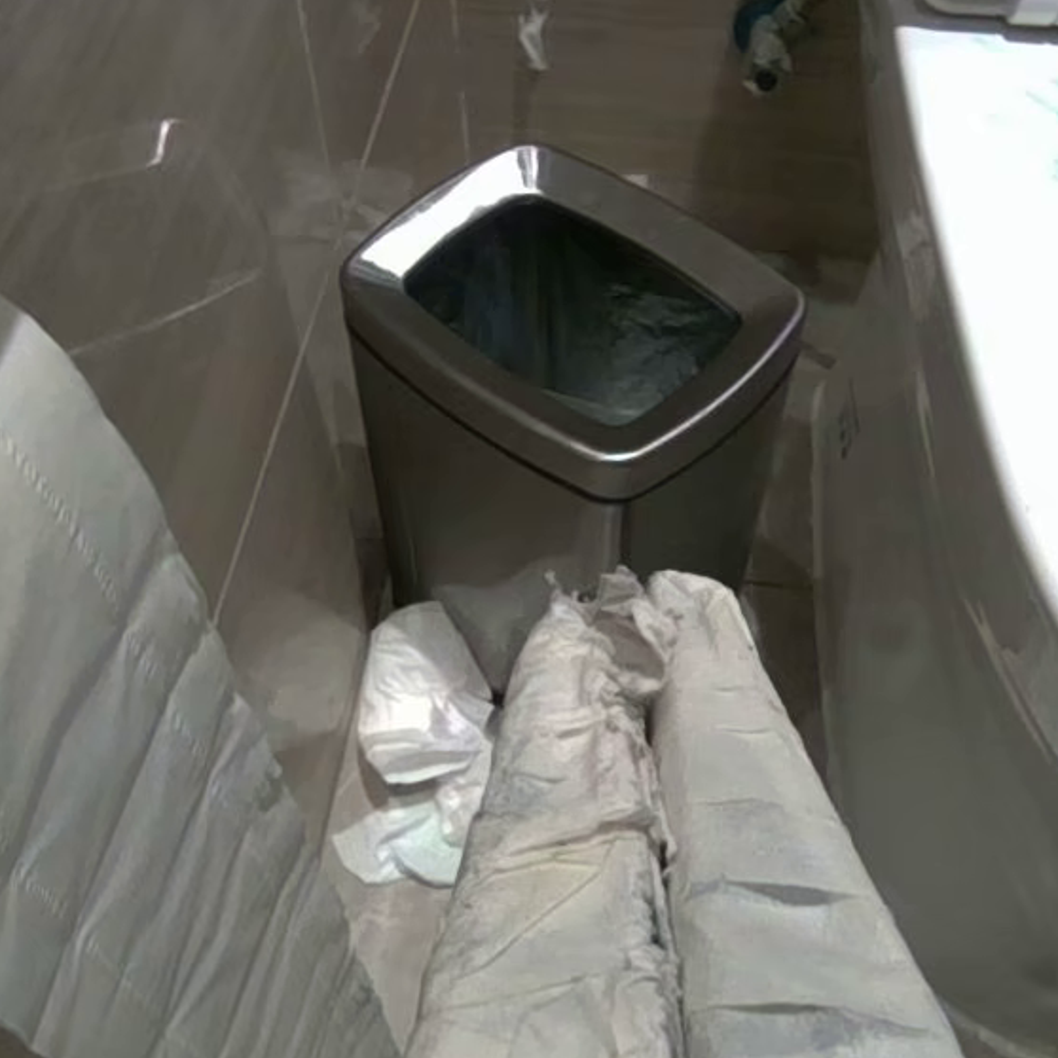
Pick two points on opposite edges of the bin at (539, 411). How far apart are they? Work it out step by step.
Physical size ≈ 25.6 cm
Edge pixels: (368, 442), (792, 366)
Size in the image = √((792 − 368)² + (442 − 366)²) = 431 px
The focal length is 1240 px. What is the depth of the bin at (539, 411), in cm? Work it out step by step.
Depth = focal length × physical size ÷ size in the image = 1240 × 25.6 ÷ 431 = 73.7 cm
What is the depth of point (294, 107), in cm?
63.5
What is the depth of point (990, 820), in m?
0.516
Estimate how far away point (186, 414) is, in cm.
53.9
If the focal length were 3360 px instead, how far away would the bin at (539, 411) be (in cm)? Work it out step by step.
Depth = focal length × physical size ÷ size in the image = 3360 × 25.6 ÷ 431 = 199.6 cm
